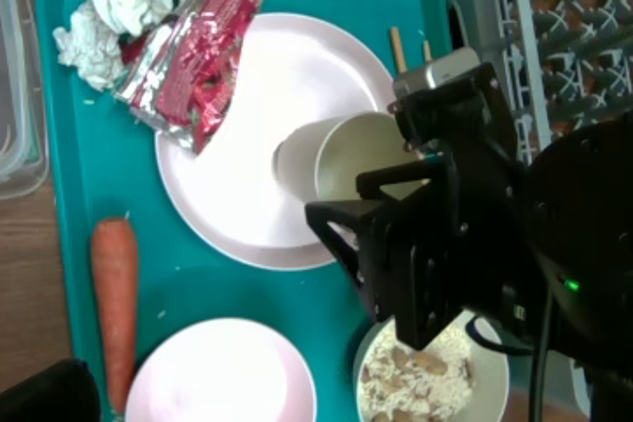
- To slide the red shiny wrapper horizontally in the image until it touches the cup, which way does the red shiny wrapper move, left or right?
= right
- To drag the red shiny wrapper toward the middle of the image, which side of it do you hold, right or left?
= right
